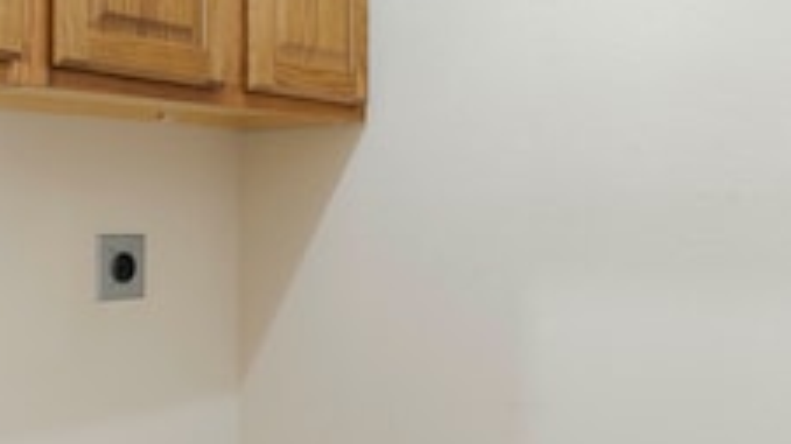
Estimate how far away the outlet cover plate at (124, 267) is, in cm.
173.7
